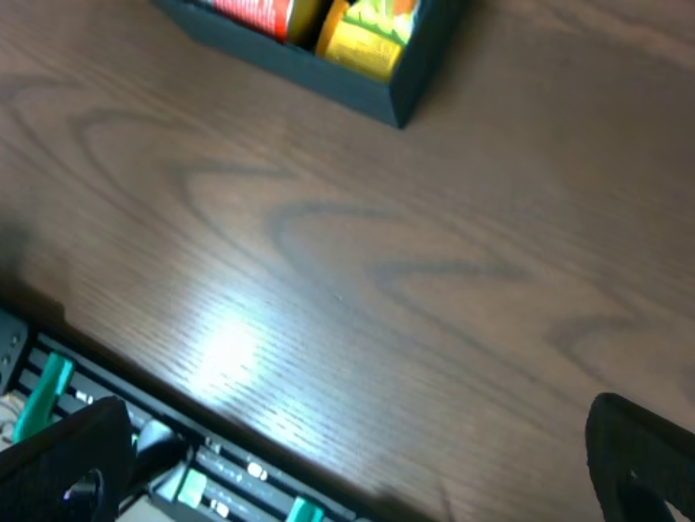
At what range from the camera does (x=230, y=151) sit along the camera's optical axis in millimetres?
392

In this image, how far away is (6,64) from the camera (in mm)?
440

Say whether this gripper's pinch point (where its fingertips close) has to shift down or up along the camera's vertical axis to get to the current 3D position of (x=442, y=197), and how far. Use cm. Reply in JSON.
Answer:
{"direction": "up", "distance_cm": 8.2}

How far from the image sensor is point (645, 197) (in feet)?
1.082

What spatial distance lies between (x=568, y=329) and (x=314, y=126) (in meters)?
0.247

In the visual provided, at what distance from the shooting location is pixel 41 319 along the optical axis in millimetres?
420

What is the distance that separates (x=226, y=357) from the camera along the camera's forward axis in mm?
384

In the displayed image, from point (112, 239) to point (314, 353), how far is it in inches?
8.07

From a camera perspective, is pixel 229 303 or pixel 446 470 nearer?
pixel 446 470

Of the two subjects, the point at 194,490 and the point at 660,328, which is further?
the point at 194,490

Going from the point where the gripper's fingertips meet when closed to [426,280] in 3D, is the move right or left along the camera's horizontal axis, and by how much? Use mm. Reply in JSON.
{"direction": "right", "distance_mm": 59}

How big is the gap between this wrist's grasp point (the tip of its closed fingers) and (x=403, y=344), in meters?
0.267

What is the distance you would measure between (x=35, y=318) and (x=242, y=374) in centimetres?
20.3

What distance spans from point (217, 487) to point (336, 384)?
0.122 meters

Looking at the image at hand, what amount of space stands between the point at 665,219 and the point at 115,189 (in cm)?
43.7

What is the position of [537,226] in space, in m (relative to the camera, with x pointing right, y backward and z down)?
(0.140, -0.343, -0.025)

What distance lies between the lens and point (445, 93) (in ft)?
1.185

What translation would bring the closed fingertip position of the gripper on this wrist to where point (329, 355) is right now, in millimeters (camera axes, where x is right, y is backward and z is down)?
(-15, -273, 40)

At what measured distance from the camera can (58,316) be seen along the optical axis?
0.417 metres

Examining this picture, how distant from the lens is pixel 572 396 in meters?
0.332

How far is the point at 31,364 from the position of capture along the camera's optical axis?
1.312 ft

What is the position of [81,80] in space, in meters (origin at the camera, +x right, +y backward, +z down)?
(-0.241, -0.424, -0.163)

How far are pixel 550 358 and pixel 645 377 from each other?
0.208 ft

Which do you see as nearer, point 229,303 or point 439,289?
point 439,289

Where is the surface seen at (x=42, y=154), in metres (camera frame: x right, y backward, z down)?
(-0.278, -0.427, -0.097)
